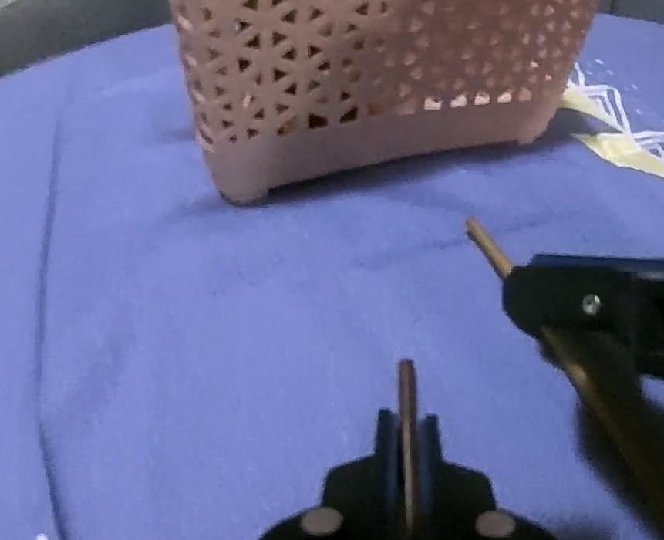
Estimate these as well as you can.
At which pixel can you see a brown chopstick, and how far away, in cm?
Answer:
(406, 396), 12.6 cm
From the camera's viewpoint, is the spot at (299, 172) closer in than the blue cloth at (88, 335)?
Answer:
No.
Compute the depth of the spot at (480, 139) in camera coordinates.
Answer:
Roughly 19.1 cm.
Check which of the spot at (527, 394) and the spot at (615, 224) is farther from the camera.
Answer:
It would be the spot at (615, 224).
